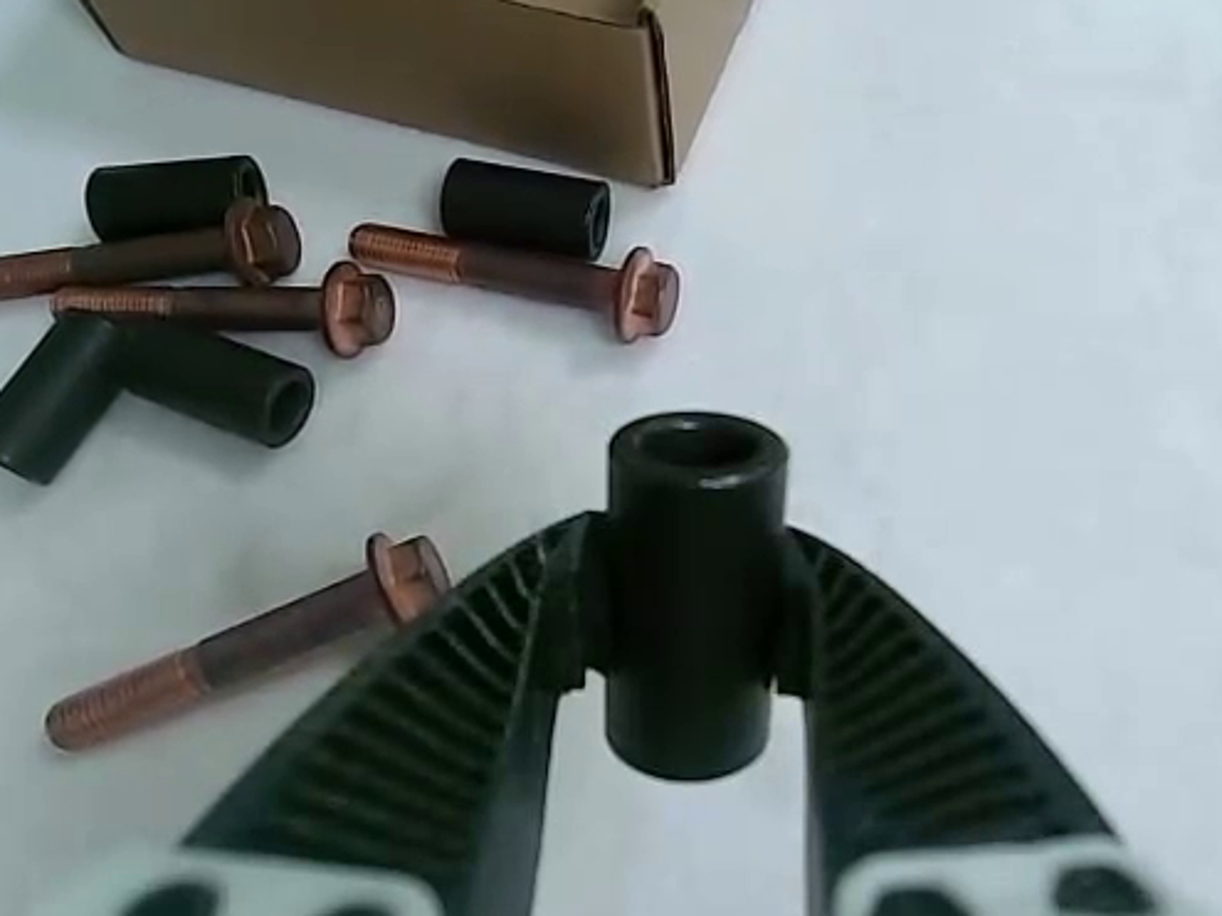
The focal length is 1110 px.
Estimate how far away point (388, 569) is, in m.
0.21
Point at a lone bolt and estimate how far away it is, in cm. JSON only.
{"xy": [238, 653], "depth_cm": 20.5}
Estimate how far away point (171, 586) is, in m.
0.22
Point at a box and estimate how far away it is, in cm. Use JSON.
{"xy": [406, 33], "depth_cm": 23.7}
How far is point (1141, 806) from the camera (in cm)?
19.6
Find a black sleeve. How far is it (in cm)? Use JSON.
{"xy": [692, 470], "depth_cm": 13.0}
